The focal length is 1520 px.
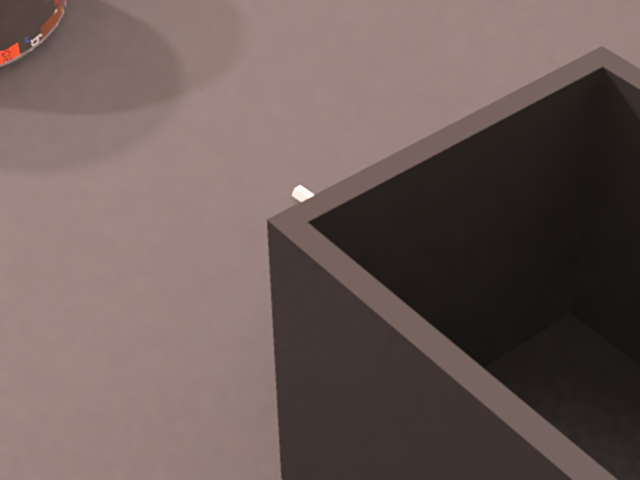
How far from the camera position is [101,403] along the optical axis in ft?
1.225

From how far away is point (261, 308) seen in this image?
397mm

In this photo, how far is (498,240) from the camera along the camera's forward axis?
0.349 metres

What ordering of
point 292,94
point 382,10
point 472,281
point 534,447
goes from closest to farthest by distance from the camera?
point 534,447
point 472,281
point 292,94
point 382,10

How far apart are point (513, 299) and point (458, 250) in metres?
0.033

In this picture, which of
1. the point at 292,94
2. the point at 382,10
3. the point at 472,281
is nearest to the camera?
the point at 472,281

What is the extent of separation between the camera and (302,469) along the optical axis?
1.122ft

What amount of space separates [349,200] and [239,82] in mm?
175

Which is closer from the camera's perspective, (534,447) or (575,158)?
(534,447)

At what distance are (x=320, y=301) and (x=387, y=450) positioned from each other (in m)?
0.033

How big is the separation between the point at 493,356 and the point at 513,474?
111mm

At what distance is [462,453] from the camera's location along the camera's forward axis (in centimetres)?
27.8

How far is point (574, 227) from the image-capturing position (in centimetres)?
36.7

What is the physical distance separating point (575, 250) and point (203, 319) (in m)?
0.097

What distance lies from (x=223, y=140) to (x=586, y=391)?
14.1 centimetres

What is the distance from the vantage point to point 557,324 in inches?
15.21

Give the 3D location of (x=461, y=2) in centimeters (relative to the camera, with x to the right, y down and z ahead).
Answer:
(4.7, -7.9, 50.4)

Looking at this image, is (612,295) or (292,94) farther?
(292,94)

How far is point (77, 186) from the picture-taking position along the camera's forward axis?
1.430 feet

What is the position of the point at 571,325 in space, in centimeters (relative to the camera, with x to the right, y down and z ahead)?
(6.4, 2.2, 38.6)

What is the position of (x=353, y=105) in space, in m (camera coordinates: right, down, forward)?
(0.010, -0.041, 0.462)

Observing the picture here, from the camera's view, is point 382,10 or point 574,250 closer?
point 574,250

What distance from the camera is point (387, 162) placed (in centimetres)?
31.4
